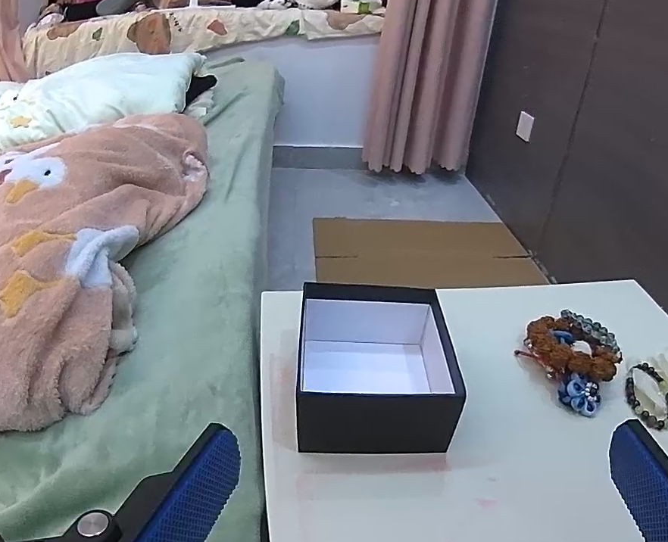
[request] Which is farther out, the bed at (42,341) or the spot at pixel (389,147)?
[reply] The spot at pixel (389,147)
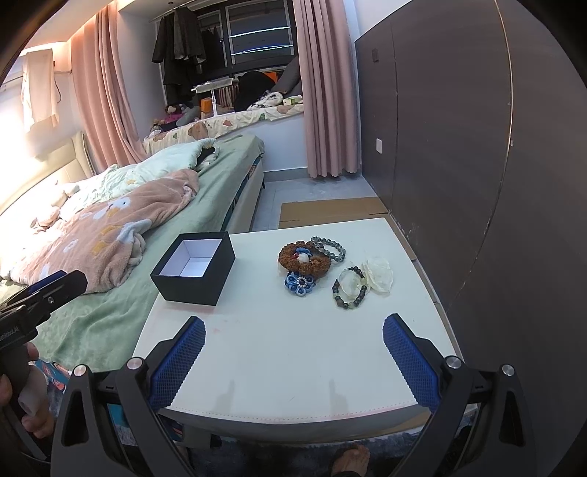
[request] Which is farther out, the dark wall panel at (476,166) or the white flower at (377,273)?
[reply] The dark wall panel
